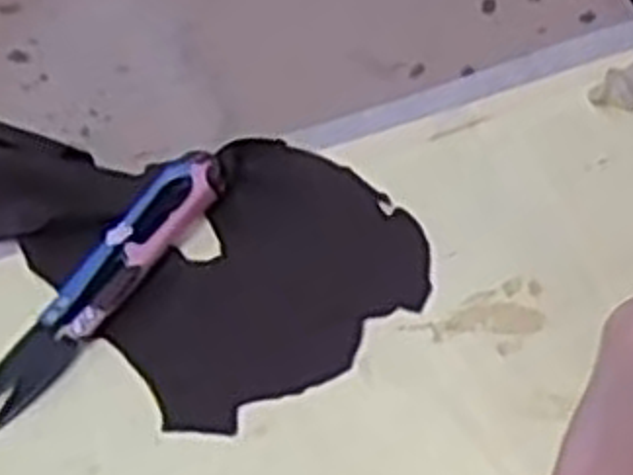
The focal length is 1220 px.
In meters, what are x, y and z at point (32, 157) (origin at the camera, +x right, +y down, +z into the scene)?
(-0.085, -0.025, 0.410)

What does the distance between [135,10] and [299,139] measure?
97mm

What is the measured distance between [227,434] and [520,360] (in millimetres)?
81

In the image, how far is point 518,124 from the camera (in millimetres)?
396

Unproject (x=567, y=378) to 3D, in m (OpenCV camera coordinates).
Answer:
(0.069, 0.039, 0.335)

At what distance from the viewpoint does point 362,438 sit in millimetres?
337

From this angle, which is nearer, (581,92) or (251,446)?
(251,446)

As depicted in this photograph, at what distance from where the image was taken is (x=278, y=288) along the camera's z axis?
369mm

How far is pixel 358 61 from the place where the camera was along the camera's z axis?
16.99 inches

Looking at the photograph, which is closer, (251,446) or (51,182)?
(251,446)

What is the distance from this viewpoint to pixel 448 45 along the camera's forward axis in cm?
42.7

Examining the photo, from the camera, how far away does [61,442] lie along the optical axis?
0.357 meters

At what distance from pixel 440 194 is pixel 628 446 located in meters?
0.149

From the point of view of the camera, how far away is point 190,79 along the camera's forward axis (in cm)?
43.8

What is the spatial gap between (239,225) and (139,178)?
0.125 ft

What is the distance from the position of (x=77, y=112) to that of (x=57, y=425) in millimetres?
121

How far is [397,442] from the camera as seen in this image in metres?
0.333

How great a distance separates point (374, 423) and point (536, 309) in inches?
2.21

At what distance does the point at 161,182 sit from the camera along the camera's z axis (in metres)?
0.394

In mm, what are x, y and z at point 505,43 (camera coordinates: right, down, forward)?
(65, -68, 422)
